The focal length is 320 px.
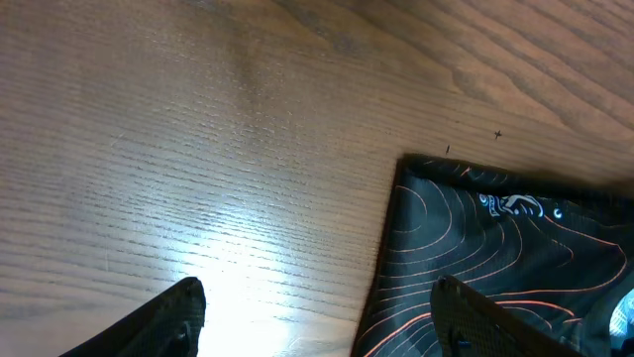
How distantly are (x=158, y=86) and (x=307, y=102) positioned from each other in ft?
0.265

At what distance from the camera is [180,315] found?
85 mm

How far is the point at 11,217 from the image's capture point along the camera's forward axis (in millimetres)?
173

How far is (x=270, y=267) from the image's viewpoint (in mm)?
212

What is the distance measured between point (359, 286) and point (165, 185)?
14.5 cm

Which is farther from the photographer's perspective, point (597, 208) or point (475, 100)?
point (597, 208)

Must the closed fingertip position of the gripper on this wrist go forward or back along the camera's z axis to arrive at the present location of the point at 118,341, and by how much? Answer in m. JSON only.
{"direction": "back", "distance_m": 0.035}

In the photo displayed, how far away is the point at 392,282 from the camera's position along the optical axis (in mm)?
234

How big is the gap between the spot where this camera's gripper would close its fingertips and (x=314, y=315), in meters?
0.149

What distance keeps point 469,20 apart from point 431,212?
124 mm

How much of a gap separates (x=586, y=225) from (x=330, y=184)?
0.218 m

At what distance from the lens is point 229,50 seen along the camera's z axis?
0.172 m

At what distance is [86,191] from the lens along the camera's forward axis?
17.7 cm

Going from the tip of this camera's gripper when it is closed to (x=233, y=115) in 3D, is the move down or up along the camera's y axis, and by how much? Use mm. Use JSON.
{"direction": "up", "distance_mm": 70}

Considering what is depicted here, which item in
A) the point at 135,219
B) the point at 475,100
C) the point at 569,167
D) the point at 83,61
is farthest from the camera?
the point at 569,167

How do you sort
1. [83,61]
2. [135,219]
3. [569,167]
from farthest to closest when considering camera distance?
[569,167], [135,219], [83,61]

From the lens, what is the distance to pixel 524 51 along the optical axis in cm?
20.6

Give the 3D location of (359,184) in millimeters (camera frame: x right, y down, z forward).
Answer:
(25, 4, 209)

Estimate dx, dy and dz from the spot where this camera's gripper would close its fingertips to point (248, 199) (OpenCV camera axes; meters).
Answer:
(-0.043, -0.021, 0.101)

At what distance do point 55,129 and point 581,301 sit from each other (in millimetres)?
407

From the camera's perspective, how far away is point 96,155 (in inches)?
6.79

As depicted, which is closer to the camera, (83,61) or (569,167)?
(83,61)

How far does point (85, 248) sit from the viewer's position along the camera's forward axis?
185mm

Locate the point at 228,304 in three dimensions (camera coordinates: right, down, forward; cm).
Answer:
(-6.1, 8.4, 21.4)

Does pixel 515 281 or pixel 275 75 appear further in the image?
pixel 515 281

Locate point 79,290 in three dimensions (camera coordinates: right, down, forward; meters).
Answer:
(-0.144, 0.066, 0.191)

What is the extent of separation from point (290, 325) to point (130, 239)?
0.396 feet
